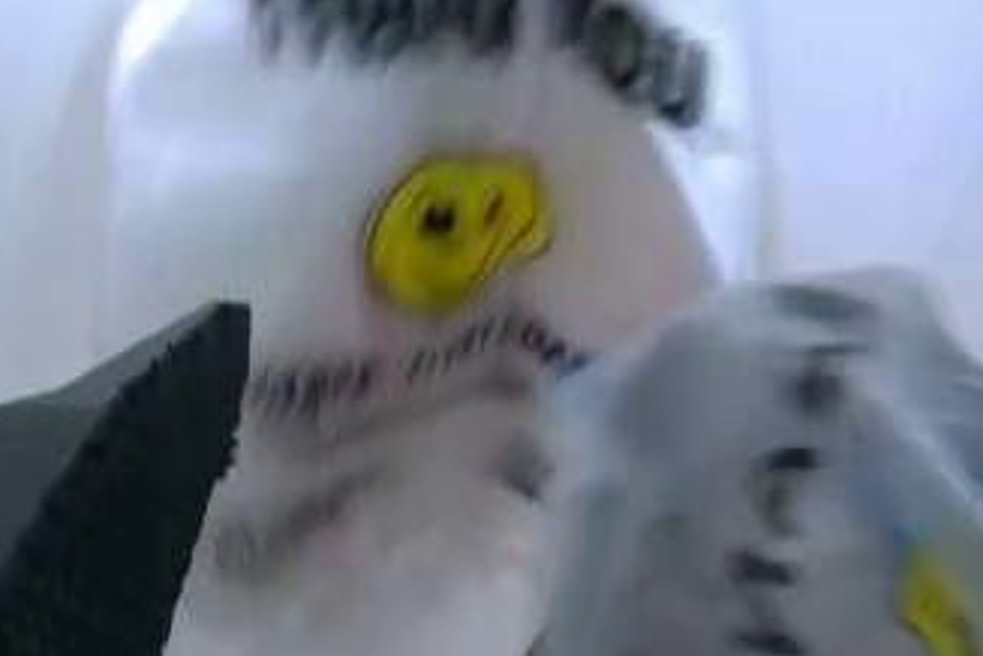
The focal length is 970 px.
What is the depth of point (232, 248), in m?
0.408
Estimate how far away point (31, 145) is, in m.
0.404
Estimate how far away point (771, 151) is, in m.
0.579
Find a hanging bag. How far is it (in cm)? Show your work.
Location: (440, 239)
Opposite edges: (110, 204), (757, 149)
Size in the image = √((757 − 110)² + (204 − 149)²) = 649 px
Real size ≈ 29.5 cm
Depth = focal length × real size ÷ size in the image = 970 × 29.5 ÷ 649 = 44.1 cm
